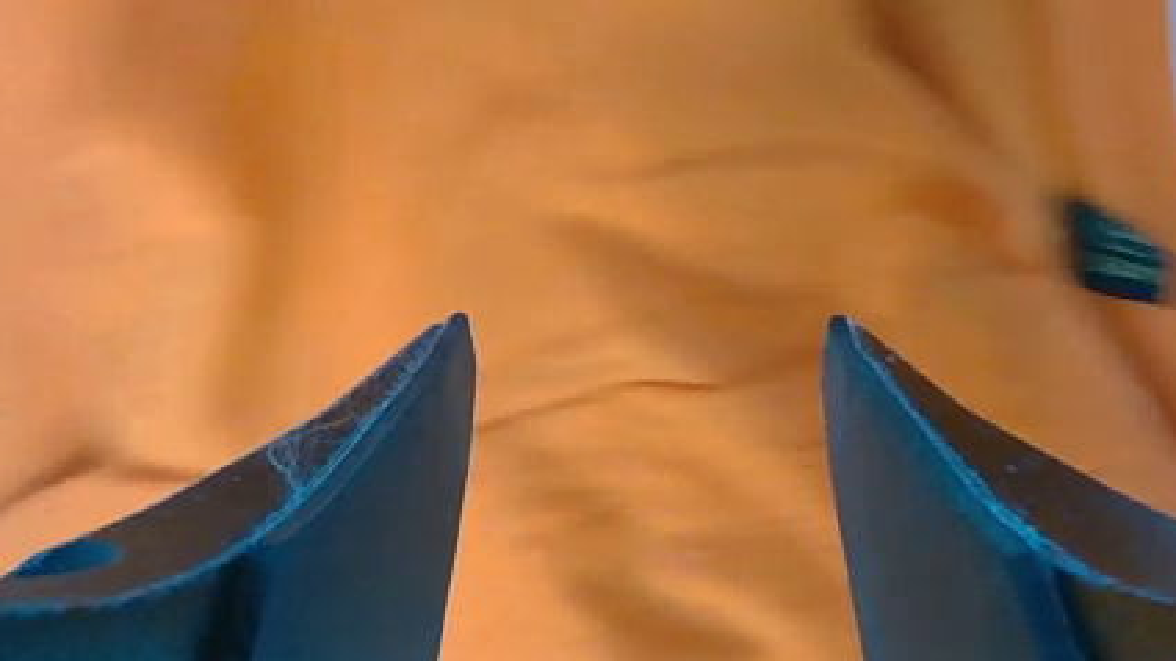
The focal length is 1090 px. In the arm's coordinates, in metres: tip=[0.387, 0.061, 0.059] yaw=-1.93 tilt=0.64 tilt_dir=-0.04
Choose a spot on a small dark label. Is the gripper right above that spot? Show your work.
Small dark label: at (1116, 261)
Going straight down, the gripper lands at: (713, 239)
Error right in the picture ≈ 0.070 m
Error up in the picture ≈ 0.001 m
Picture right, in the arm's axes = (cos(yaw), sin(yaw)) = (cos(-1.93), sin(-1.93)) = (-0.352, -0.936)
Picture up, in the arm's axes = (-sin(yaw), cos(yaw)) = (0.936, -0.352)
Move = error right × picture right + error up × picture up = 0.070 × (-0.352, -0.936) + 0.001 × (0.936, -0.352) = (-0.024, -0.066) m
Goal = tip + move = (0.387, 0.061) + (-0.024, -0.066) = (0.363, -0.005) m
Length of the move = √((-0.024)² + (-0.066)²) = 0.070 m
Lined up (within 0.02 m)? 0.070 ≥ 0.02, so no
